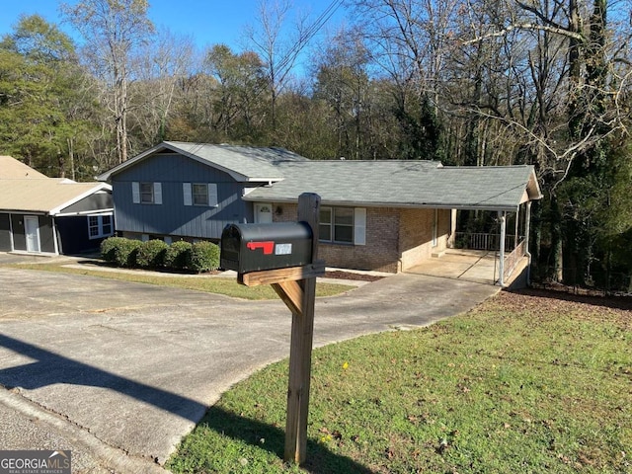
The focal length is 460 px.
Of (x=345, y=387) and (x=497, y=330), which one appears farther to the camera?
(x=497, y=330)

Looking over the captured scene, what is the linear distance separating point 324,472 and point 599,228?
1767 cm

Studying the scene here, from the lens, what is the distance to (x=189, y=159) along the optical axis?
20.8 m

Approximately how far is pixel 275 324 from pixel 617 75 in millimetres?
14793

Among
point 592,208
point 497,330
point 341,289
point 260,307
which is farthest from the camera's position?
point 592,208

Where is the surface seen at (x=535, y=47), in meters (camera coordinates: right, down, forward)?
(11.10, -9.55, 23.36)

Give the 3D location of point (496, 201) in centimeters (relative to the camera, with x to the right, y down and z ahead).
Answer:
(558, -109, 1432)

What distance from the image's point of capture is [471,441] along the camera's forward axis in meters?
4.41

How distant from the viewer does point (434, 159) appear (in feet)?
87.1

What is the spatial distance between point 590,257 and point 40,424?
2115 centimetres

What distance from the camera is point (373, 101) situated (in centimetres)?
3462

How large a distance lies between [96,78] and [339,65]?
1997cm

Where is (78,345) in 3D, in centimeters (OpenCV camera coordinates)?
(-367, 167, 714)

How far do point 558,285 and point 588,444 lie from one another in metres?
17.2

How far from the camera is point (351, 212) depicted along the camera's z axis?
58.2ft

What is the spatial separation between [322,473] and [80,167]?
48.6 meters

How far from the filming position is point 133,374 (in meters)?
5.98

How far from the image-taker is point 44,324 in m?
8.36

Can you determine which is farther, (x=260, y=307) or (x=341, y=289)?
(x=341, y=289)

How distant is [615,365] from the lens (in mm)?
6934

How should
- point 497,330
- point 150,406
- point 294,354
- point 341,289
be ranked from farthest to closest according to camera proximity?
point 341,289 → point 497,330 → point 150,406 → point 294,354

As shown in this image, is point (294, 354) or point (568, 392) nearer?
point (294, 354)

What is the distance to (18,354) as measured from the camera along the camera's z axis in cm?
666
